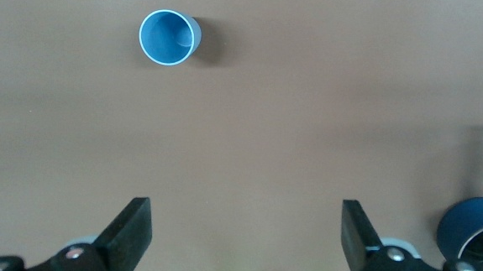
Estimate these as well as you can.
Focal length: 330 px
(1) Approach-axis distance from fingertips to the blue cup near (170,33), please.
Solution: 40.3 cm from the fingertips.
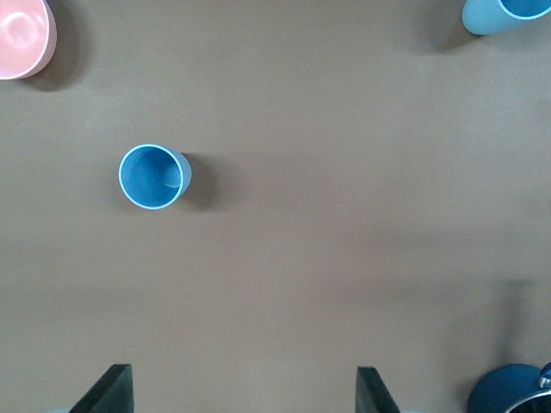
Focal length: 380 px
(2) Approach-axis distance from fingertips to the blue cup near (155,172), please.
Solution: 40.3 cm from the fingertips.
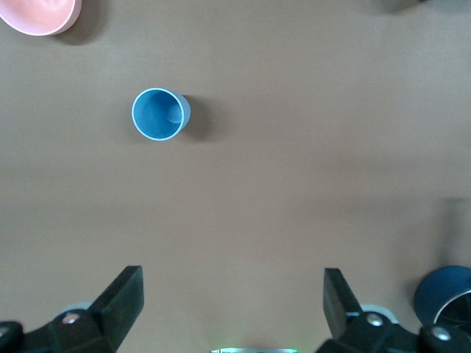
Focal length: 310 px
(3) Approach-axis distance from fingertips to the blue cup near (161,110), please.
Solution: 40.3 cm from the fingertips.
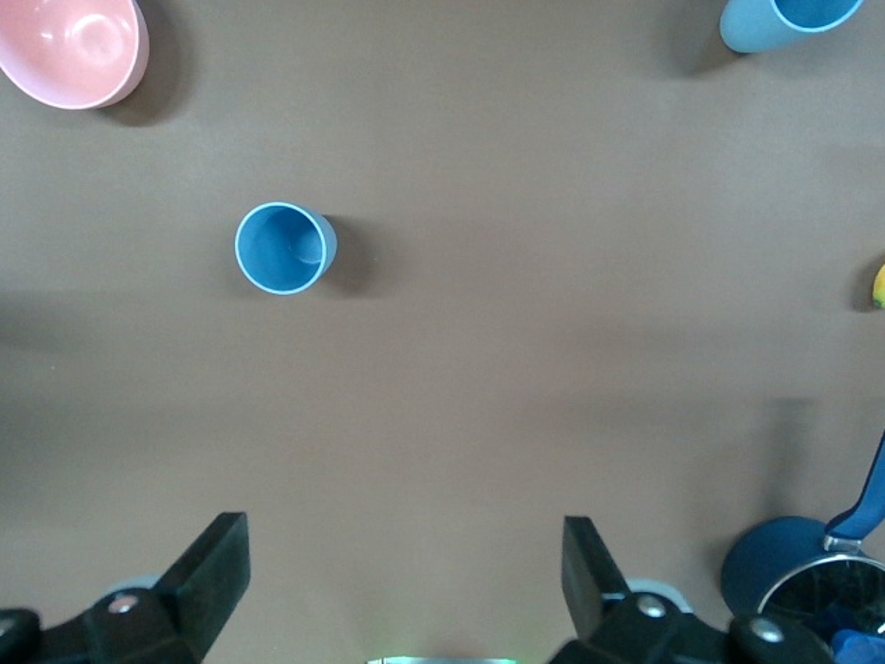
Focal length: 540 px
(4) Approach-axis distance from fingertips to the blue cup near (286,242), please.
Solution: 40.2 cm from the fingertips.
